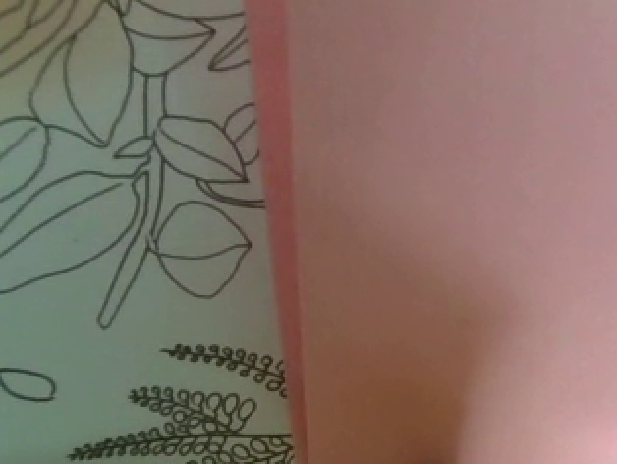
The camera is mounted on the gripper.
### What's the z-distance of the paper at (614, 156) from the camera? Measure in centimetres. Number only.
8.4

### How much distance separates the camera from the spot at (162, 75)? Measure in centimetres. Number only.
7.4

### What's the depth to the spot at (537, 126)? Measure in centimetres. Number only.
8.1

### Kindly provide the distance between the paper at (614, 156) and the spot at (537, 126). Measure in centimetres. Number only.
1.1

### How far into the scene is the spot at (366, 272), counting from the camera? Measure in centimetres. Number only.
8.2

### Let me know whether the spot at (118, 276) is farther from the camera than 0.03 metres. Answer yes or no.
Yes.

